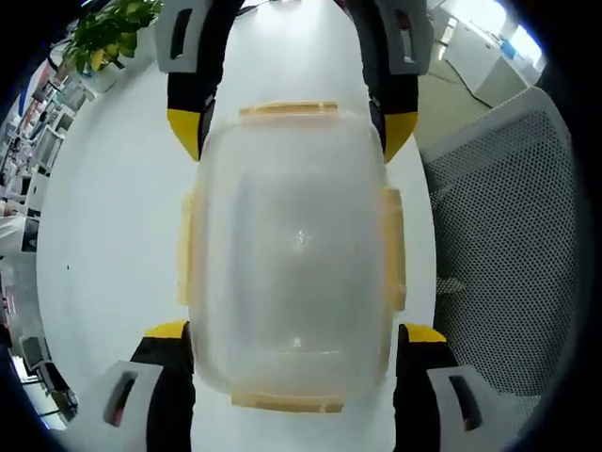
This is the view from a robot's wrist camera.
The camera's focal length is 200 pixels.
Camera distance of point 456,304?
~15.5 cm

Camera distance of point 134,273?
~17.0 cm

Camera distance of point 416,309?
~14.9 cm

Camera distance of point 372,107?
~9.3 cm

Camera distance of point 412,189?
~16.7 cm

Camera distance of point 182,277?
~16.4 cm

